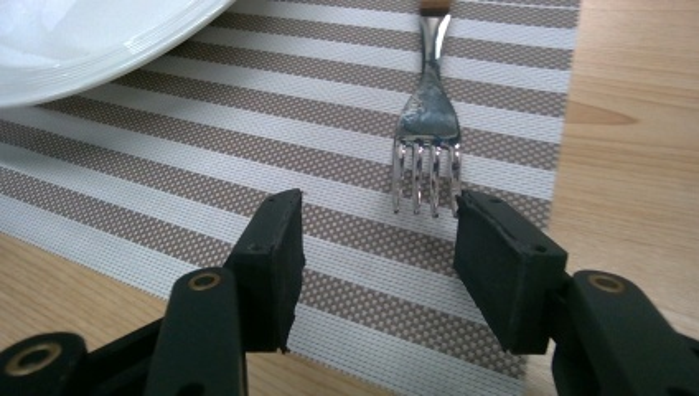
Need the farther of the point at (20, 94) and the point at (414, 368) from the camera.
=> point at (20, 94)
What distance is the fork located at (427, 141) from the camera at? Report lengths in mm.
=> 113
What depth would a depth sensor at the camera report for the point at (356, 360)? Report lengths in mm.
=> 105
distance from the fork located at (427, 141) to the point at (348, 228)? Report lengths in mm.
=> 39
Camera-to-point at (177, 144) range? Report lengths in mm.
=> 150
